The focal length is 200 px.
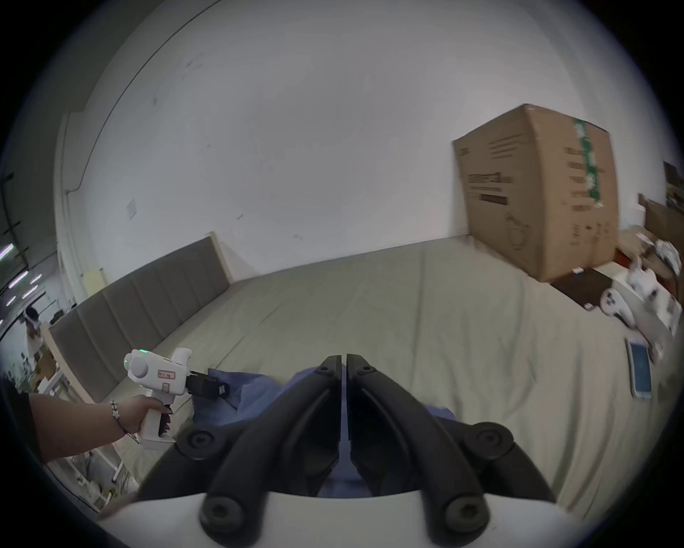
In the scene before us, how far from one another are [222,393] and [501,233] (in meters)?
0.99

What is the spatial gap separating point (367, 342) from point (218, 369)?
0.40m

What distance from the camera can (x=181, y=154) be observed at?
3.211ft

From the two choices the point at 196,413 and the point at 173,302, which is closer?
the point at 196,413

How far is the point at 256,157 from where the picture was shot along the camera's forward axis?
95.6cm

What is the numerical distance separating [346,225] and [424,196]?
0.44m

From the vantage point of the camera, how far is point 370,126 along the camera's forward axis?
82.4 cm

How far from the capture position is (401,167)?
888 millimetres

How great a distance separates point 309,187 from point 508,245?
95.2 cm

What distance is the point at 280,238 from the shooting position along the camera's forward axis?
1.13 meters

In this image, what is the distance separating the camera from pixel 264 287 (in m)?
0.98

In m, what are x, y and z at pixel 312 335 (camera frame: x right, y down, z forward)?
(-0.074, 0.157, 0.502)

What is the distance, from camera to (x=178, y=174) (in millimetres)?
1044

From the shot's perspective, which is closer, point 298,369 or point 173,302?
point 298,369

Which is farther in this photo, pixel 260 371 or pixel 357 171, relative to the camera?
pixel 357 171

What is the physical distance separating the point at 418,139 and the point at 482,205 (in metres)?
0.45

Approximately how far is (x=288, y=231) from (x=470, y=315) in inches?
38.88

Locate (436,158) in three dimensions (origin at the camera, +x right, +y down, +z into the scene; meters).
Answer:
(0.475, -0.579, 0.837)

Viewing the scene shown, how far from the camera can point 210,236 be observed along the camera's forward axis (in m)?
1.15

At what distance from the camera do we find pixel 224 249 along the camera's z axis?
1.23 meters

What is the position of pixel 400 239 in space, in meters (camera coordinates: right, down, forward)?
(0.309, -0.182, 1.032)

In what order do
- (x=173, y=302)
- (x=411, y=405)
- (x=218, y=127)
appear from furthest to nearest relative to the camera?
(x=218, y=127) → (x=173, y=302) → (x=411, y=405)

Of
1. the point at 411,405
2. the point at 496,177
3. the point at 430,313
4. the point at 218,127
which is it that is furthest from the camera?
the point at 218,127
